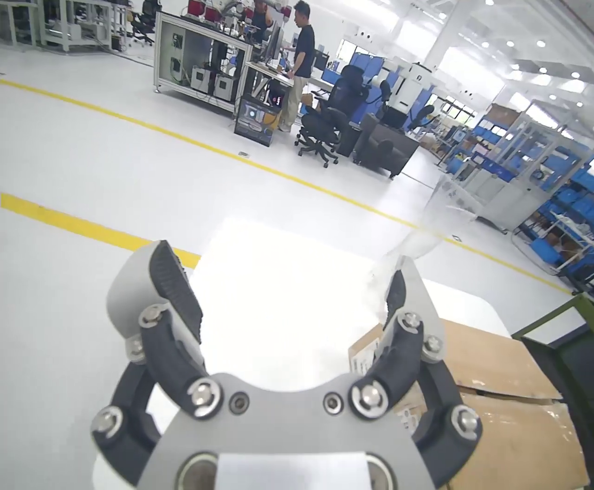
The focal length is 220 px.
The distance between the lens and the box at column 492, row 370 is 1 foot.
From where the picture was taken, the surface at column 366, row 37 is about 15 feet away.
The distance from the camera to the surface at column 441, row 142 is 21 feet.
The estimated depth of the surface at column 237, row 84 from the camera is 9 feet.
The depth of the surface at column 406, row 188 is 12 feet.
Along the optical axis, the surface at column 527, row 293 is offset behind the surface at column 211, row 170 by 2 feet.
The direct distance between the surface at column 237, row 84 and the box at column 492, row 370 works out to 12 feet.
The surface at column 494, row 99 sits 18 feet from the camera.
